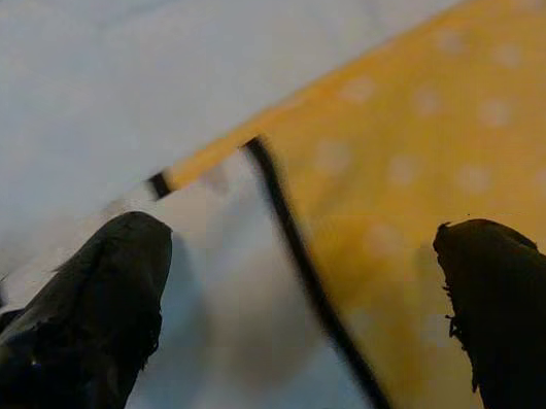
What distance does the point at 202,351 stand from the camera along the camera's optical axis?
118mm

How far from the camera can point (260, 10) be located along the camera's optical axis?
0.547 ft

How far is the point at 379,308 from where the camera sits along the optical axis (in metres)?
0.12

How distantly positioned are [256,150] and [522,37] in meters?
0.11

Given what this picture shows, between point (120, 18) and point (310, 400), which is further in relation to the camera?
point (120, 18)

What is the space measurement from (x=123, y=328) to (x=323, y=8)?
0.488ft

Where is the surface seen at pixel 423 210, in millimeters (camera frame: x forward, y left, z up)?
(132, -48, -2)

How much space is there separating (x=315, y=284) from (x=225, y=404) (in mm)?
42

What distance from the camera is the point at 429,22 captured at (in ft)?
0.52

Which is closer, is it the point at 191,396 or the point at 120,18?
the point at 191,396

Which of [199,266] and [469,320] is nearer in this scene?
[469,320]

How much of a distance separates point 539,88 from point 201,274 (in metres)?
0.14

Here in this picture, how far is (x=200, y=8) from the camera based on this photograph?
0.16 m

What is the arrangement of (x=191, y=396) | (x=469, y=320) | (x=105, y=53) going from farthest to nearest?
(x=105, y=53) > (x=191, y=396) > (x=469, y=320)

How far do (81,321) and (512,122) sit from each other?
0.478 ft

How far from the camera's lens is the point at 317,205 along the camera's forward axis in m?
0.13

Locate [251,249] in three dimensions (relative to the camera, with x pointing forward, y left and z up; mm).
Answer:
(122, 6, -13)

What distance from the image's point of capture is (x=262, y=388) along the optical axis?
11.6 cm

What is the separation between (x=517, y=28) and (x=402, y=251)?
0.10 meters

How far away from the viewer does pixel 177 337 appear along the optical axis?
0.12 m

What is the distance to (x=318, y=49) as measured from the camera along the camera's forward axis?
0.16m

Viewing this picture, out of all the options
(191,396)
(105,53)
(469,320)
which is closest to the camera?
(469,320)

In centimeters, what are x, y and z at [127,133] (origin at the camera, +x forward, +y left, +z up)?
(14.2, 5.0, 2.4)
